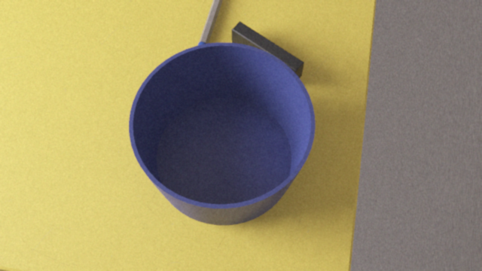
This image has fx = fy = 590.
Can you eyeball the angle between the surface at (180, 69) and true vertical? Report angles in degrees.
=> 7°.
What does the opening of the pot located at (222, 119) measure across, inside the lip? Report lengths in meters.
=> 0.132 metres.
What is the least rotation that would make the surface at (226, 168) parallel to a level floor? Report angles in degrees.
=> 0°.
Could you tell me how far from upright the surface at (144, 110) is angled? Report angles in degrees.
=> 7°.
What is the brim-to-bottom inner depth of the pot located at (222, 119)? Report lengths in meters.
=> 0.068 metres.
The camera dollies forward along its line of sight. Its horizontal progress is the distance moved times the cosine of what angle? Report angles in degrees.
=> 64°.
